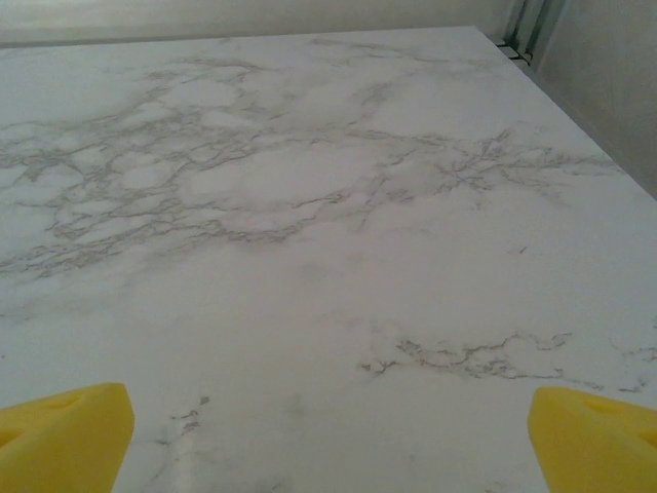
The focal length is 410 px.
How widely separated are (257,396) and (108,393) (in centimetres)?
8.2

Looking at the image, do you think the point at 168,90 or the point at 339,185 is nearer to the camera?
the point at 339,185

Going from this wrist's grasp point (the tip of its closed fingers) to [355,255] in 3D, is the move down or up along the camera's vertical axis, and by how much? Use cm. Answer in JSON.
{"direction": "up", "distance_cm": 3.3}

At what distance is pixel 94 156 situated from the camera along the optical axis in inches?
10.13

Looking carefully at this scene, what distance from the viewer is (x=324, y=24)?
1.310 feet

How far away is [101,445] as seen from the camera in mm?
83

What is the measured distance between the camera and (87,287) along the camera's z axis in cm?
19.2

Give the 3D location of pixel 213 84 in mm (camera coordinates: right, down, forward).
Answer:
(-92, -132, 321)

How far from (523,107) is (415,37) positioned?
14.1 centimetres

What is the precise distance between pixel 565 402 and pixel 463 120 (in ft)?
0.835

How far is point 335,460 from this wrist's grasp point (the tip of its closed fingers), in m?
0.067

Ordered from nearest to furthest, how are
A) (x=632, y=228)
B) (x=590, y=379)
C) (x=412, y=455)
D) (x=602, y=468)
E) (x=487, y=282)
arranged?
1. (x=602, y=468)
2. (x=412, y=455)
3. (x=590, y=379)
4. (x=487, y=282)
5. (x=632, y=228)

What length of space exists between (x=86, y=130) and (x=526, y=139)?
0.306 m

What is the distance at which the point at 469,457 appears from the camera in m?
0.148

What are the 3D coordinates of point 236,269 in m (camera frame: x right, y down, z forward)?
(-0.046, 0.010, 0.202)

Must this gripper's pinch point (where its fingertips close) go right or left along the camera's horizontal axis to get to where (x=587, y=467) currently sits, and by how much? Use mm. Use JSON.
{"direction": "right", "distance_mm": 47}

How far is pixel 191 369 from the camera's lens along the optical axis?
0.548 ft

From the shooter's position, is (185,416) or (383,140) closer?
(185,416)

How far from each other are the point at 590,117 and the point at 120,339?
1.350 ft

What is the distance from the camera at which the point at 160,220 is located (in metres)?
0.222

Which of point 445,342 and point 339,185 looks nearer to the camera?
point 445,342

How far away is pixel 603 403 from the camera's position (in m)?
0.080

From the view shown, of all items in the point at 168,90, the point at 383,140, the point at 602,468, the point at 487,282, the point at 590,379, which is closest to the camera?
the point at 602,468

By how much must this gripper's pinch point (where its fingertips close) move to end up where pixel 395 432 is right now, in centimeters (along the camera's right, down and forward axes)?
(2.5, 3.3, 6.0)

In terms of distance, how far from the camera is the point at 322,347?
0.575 ft

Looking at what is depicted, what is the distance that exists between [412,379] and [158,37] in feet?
1.273

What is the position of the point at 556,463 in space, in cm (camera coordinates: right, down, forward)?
(4.8, 4.5, 8.3)
